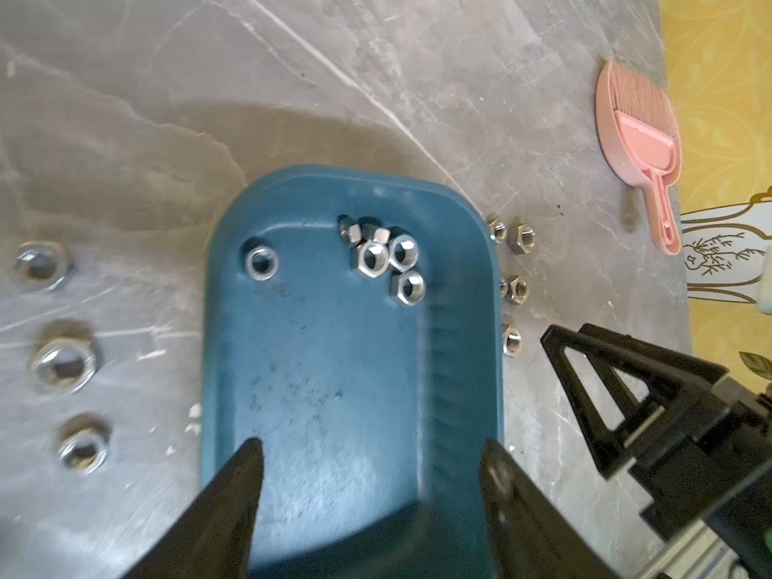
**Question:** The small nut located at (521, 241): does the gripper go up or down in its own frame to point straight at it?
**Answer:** Down.

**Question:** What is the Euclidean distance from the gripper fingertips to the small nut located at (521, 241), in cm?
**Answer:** 25.6 centimeters.

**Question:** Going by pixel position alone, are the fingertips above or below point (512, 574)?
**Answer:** Above.

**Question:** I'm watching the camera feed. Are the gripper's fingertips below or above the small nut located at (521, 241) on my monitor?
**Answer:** Below.

